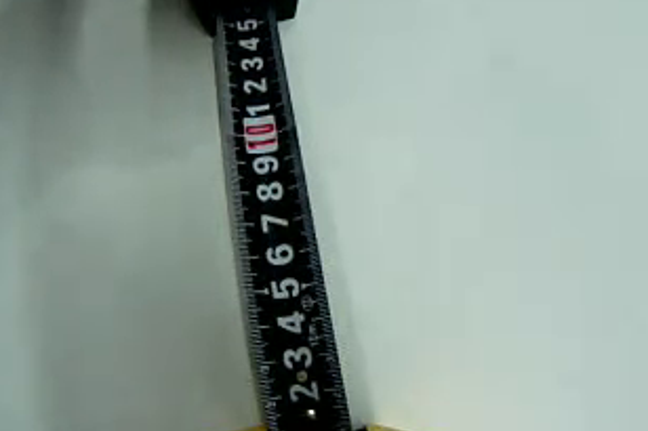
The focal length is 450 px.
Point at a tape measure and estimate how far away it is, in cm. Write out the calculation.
Position in the image: (289, 329)
Opposite edges: (235, 249), (314, 235)
Apparent size = √((314 - 235)² + (249 - 235)²) = 80 px
Real size ≈ 2.3 cm
Distance = focal length × real size / apparent size = 450 × 2.3 / 80 = 12.9 cm
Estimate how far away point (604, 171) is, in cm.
14.3
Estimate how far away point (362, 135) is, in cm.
15.1
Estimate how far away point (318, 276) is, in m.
0.12
